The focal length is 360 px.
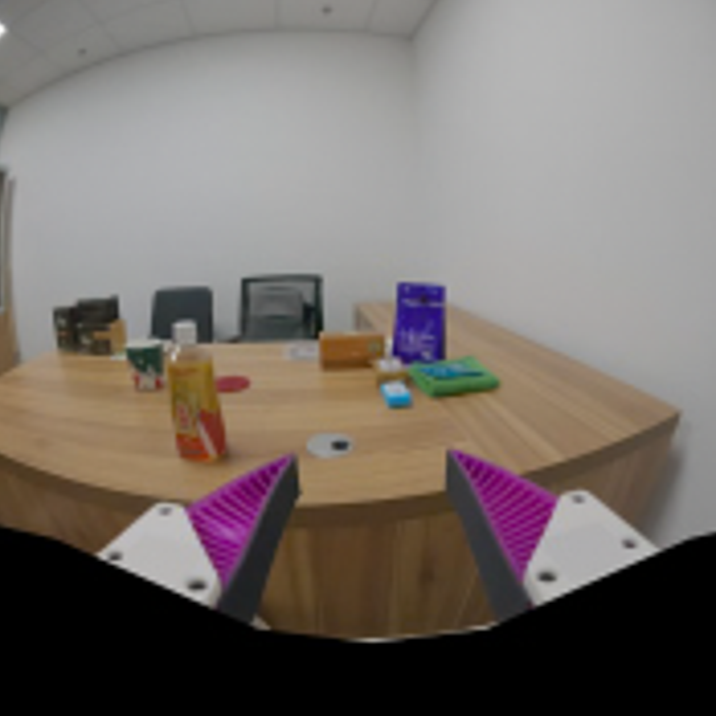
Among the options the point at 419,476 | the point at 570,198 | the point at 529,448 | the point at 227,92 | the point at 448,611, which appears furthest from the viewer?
the point at 227,92

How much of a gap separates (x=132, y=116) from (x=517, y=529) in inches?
103.14

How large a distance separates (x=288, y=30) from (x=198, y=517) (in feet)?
8.660

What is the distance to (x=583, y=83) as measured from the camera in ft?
1.898

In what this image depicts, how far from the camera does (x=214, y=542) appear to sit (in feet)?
0.282

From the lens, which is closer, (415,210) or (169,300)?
(169,300)

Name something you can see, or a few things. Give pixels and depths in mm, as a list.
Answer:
- bottle (194, 398): 426 mm
- purple box (419, 321): 823 mm
- wooden table (304, 435): 536 mm
- brown box (349, 349): 817 mm
- green tray (452, 378): 686 mm

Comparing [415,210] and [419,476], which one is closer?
[419,476]

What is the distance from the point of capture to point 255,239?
1.928m

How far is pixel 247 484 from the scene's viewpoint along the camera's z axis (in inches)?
4.70

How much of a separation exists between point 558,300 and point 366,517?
84.8 cm

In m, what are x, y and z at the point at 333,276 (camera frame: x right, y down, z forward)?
(-0.147, -0.478, 2.062)

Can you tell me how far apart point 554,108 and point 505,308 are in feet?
2.399

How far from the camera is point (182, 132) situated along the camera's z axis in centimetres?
165.3

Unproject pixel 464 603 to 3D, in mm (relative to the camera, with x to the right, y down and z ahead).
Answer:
(187, 466, 522)

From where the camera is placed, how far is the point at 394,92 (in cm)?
179.5

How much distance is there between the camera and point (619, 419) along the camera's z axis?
506 millimetres

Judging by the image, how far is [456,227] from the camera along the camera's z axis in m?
1.543
